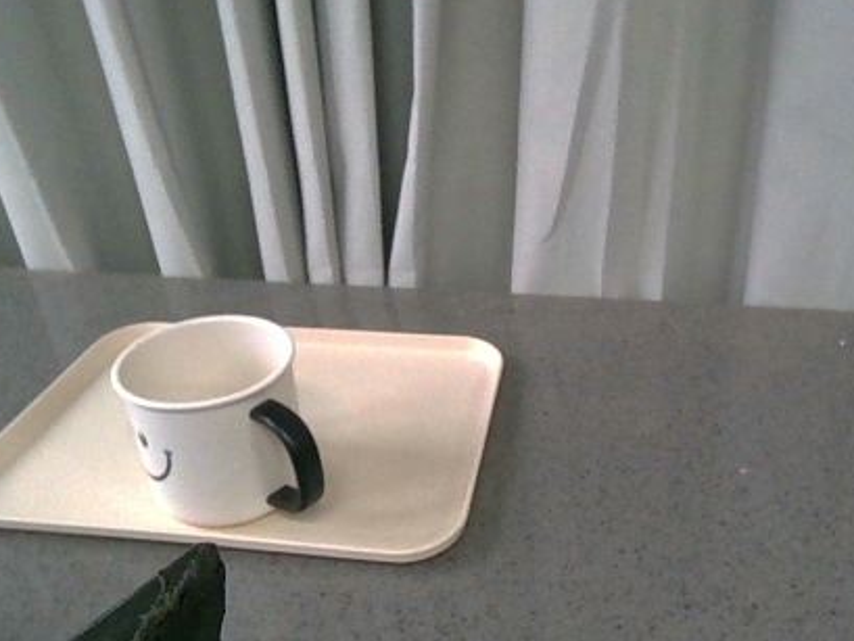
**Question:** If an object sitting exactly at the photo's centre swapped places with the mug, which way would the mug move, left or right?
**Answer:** right

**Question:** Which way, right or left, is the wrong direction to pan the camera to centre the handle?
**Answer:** right

